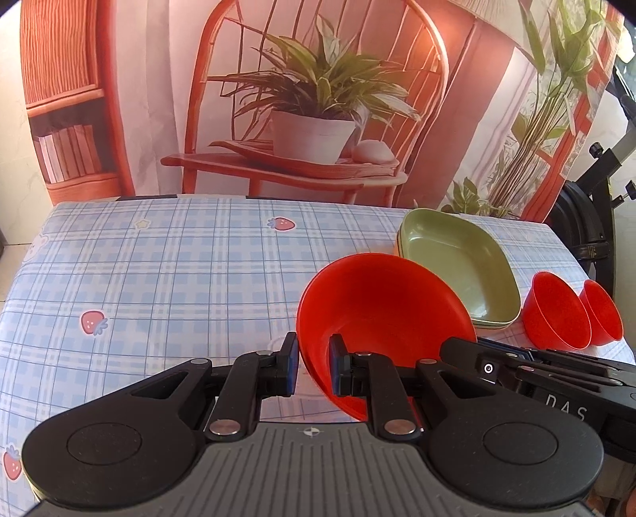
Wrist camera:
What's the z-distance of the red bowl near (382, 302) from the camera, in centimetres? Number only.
19.7
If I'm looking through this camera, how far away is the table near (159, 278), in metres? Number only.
0.253
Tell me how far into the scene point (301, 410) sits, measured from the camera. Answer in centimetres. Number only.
20.2
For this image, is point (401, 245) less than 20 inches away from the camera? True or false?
true
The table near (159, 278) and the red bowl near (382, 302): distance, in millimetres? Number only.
199
